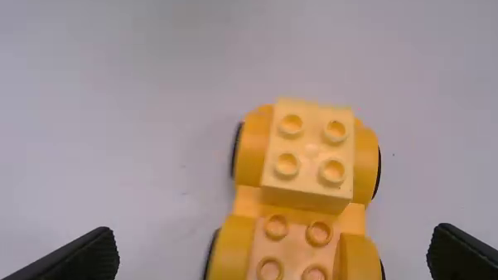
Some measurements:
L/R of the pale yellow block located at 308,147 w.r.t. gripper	Right.
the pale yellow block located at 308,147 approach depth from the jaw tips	3.2 centimeters.
